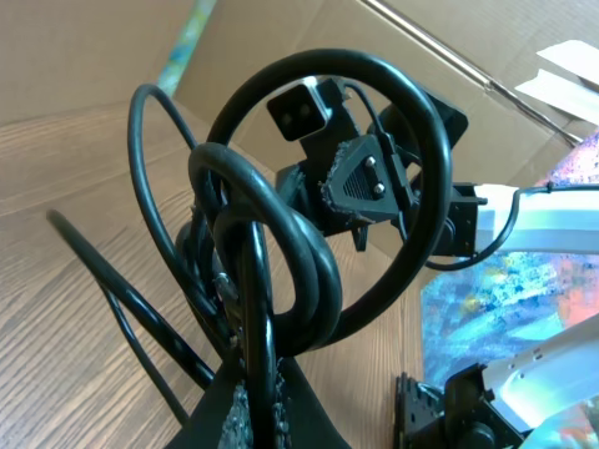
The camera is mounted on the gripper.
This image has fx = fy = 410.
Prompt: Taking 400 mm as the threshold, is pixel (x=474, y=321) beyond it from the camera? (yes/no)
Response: yes

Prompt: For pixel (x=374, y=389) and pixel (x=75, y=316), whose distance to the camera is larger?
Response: pixel (x=374, y=389)

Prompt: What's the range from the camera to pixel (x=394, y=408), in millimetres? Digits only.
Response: 625

